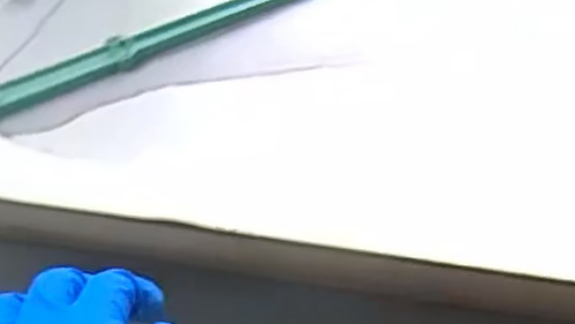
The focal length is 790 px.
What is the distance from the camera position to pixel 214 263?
598mm

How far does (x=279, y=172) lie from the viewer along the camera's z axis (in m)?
0.51

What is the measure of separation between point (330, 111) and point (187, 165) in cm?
10.2

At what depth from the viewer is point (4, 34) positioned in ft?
1.73

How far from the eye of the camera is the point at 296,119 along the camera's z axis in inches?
20.52

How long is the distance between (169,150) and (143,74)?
2.17 inches

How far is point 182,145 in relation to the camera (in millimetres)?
499

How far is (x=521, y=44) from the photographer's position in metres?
0.56

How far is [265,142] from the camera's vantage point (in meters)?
0.51

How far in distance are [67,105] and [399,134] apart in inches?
8.46

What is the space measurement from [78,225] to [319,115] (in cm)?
18.4

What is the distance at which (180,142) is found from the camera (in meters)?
0.50

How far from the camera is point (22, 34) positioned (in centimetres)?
53.2

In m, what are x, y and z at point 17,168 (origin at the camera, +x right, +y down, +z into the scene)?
(-0.159, 0.004, 0.463)

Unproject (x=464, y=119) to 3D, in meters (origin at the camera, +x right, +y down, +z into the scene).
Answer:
(0.119, -0.028, 0.531)

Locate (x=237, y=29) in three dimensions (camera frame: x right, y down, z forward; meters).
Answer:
(-0.034, -0.091, 0.545)
